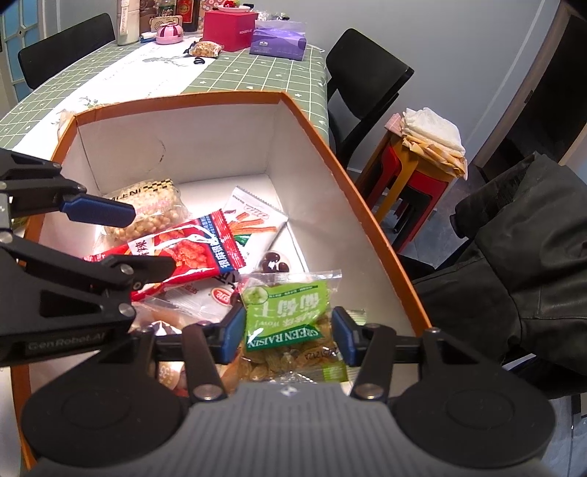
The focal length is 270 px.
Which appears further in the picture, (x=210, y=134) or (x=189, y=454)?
(x=210, y=134)

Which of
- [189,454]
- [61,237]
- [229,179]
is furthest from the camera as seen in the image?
[229,179]

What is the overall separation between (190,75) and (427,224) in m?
1.428

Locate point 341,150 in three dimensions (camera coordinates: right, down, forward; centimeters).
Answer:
(13.3, -24.7, 65.9)

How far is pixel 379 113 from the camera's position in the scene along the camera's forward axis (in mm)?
529

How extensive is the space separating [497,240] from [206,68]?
0.687 meters

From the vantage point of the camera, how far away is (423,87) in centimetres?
89.1

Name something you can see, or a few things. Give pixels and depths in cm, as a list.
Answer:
- desk [257, 73]: 52.7 cm
- green raisin packet [290, 319]: 13.3 cm

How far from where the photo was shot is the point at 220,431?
4.3 centimetres

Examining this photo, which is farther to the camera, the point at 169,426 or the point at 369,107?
the point at 369,107

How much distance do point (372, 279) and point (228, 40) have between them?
75.0 centimetres

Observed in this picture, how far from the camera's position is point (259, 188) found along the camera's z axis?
0.314 metres

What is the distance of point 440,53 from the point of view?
0.748 m

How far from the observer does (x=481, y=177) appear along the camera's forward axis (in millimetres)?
2073

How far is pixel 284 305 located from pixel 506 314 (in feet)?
1.411

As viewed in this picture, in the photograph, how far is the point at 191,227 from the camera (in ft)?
0.754

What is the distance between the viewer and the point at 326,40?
2.608ft

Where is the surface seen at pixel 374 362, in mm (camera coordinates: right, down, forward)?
(24, 32, 71)
